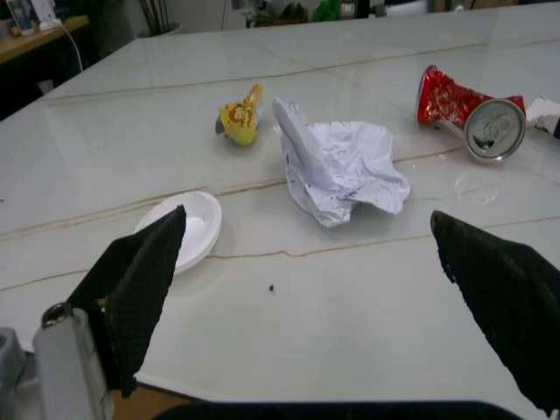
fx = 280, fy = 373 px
Q1. The surface at <224, 111> is how far from the camera?
A1. It's 0.387 m away.

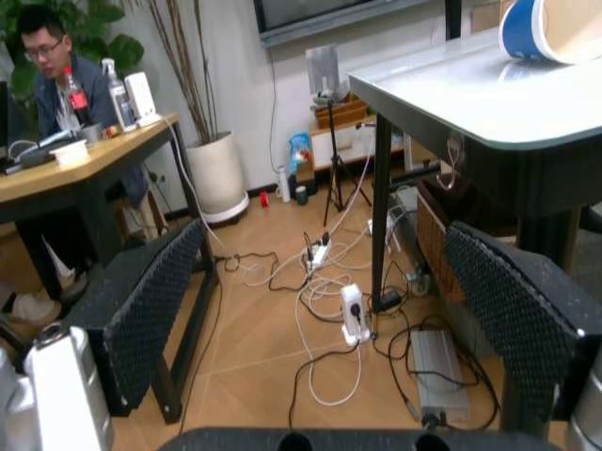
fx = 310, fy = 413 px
Q2. The surface at <254, 339> is how far from the camera?
A2. It's 1.336 m away.

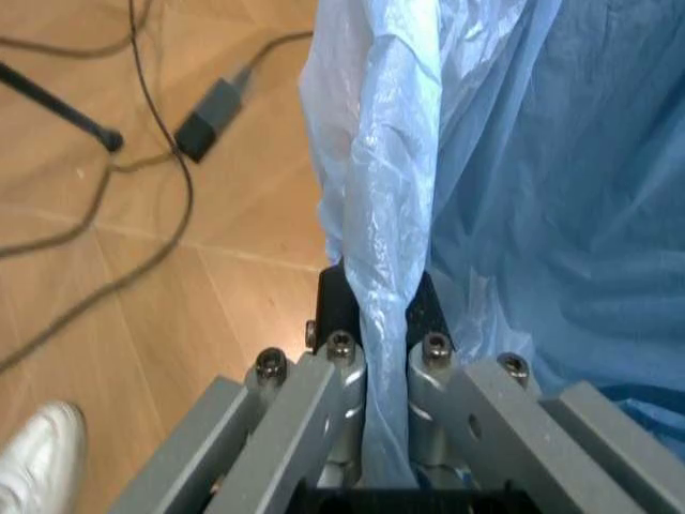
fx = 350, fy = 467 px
Q3. The surface at <157, 41> is how far from the camera?
A3. It's 0.726 m away.

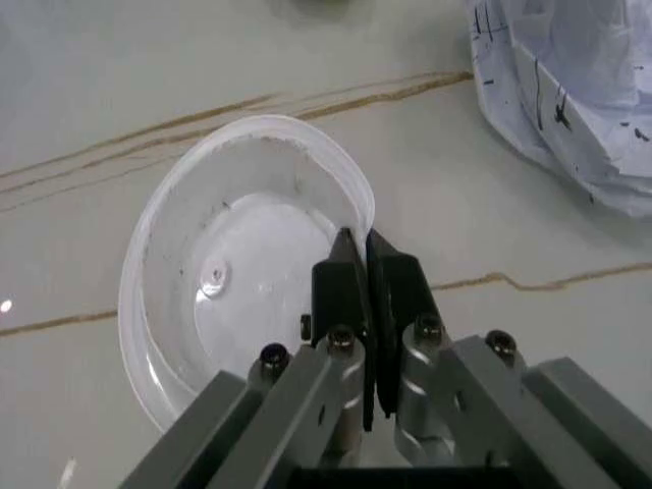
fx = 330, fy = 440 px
Q4. The surface at <394, 83> is how far from the camera?
A4. It's 0.182 m away.

